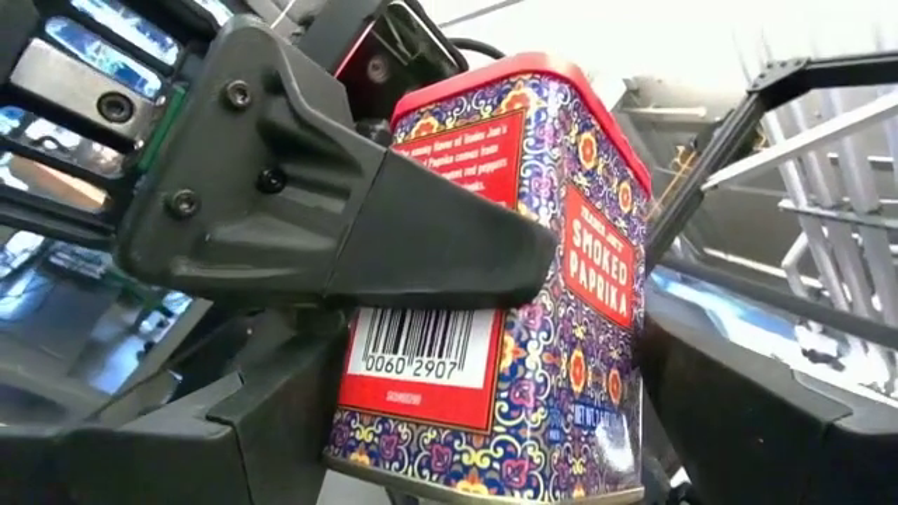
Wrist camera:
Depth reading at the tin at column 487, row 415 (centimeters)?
7.0 cm.
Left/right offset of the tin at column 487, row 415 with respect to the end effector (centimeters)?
Left by 0.5 cm.
